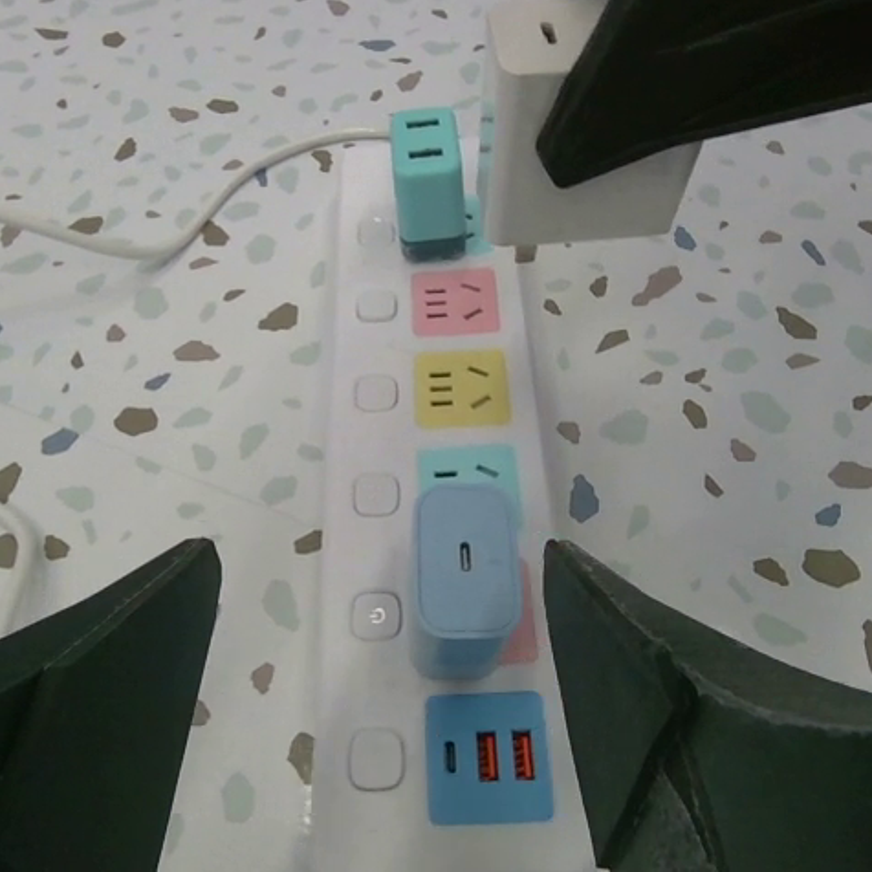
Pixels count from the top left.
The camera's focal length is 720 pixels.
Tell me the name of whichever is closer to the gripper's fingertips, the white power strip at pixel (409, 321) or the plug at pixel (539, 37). the plug
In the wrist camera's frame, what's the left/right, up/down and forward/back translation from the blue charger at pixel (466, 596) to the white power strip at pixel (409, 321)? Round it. left: 2 cm; up: 9 cm; forward: 10 cm
